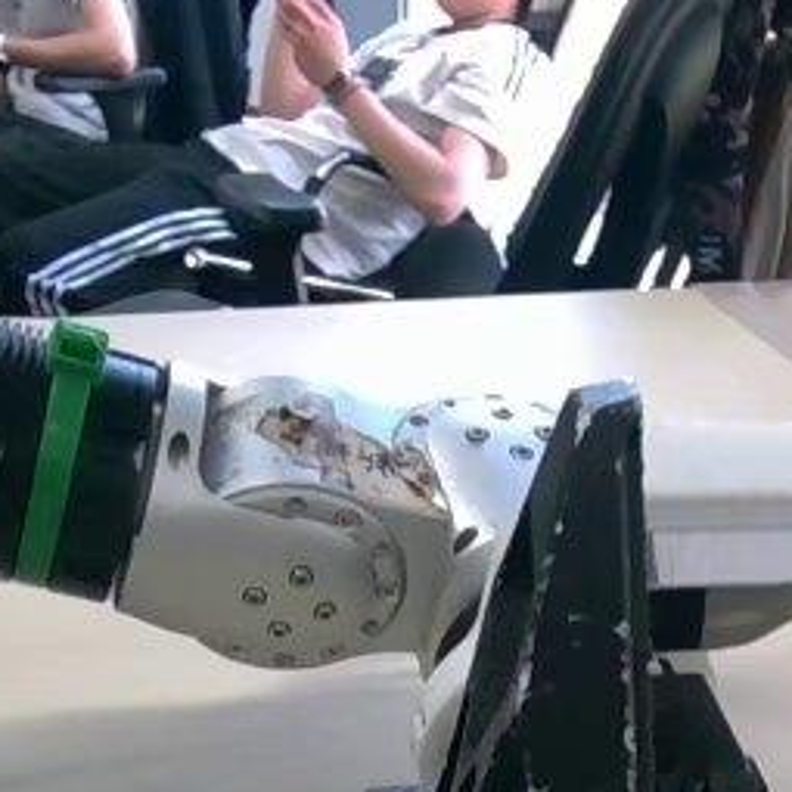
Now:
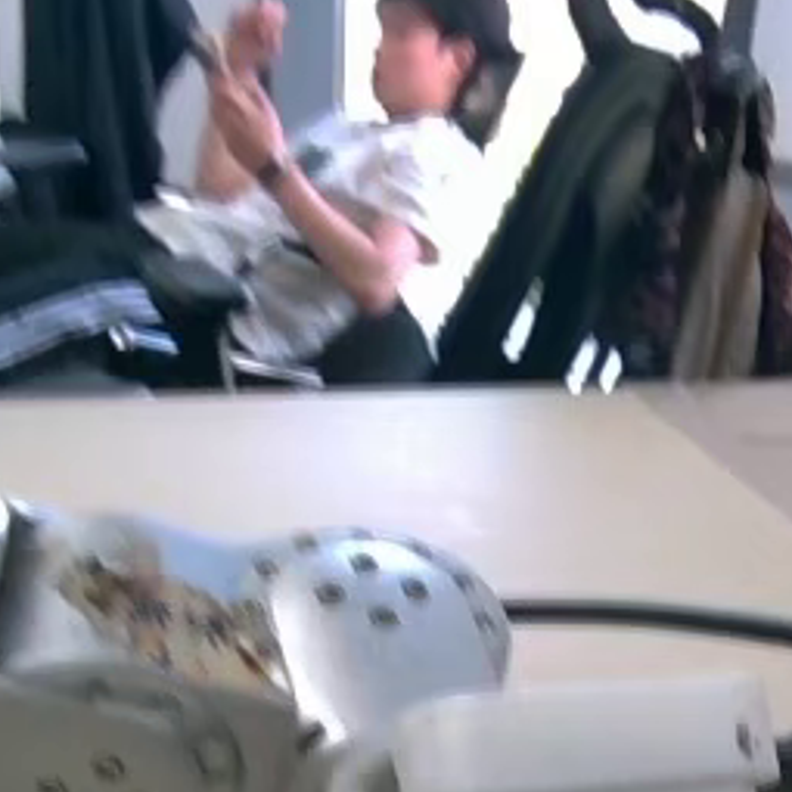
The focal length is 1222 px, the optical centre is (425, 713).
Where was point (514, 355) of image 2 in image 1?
[582, 262]
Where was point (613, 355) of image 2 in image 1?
[682, 259]
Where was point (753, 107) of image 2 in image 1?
out of view
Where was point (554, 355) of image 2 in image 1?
[622, 261]
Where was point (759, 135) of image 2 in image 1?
out of view
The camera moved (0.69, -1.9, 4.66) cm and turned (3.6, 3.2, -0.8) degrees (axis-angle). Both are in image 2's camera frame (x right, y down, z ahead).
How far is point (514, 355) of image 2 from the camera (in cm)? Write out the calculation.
Same point in image 1: (582, 262)
Lens distortion: small
Without the rotation = (582, 262) rotated by (-3.6, -3.2, 0.8) degrees = (516, 351)
Disparity in y = 351 - 355 = -4 px, too small to triangulate
Estimated depth ≈ 91.1 cm
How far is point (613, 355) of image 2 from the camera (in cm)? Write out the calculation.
Same point in image 1: (682, 259)
Lens distortion: small
Without the rotation = (682, 259) rotated by (-3.6, -3.2, 0.8) degrees = (612, 352)
Disparity in y = 352 - 355 = -3 px, too small to triangulate
Estimated depth ≈ 91.5 cm
